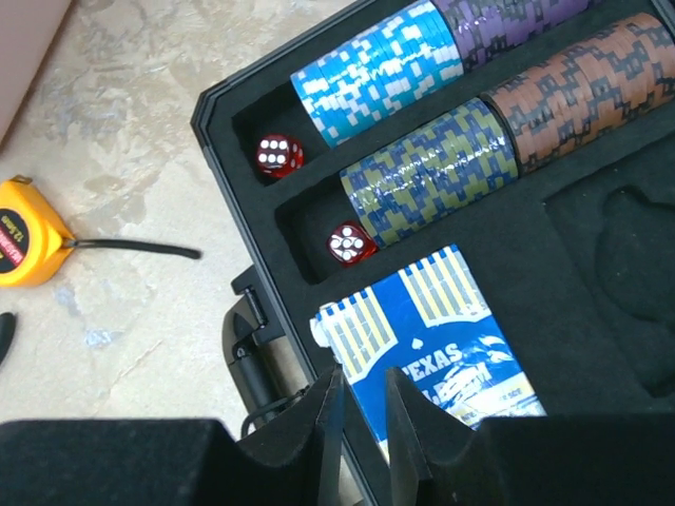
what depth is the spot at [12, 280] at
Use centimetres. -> It's roughly 29.1 cm from the lens.
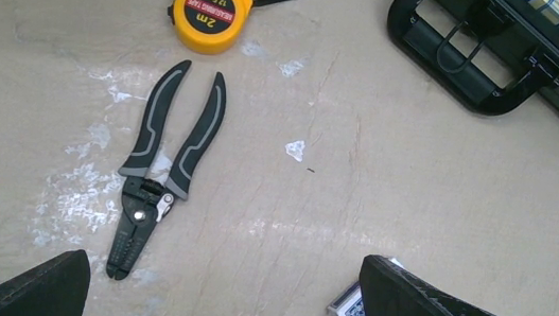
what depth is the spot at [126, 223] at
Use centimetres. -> It's roughly 33.3 cm from the lens.
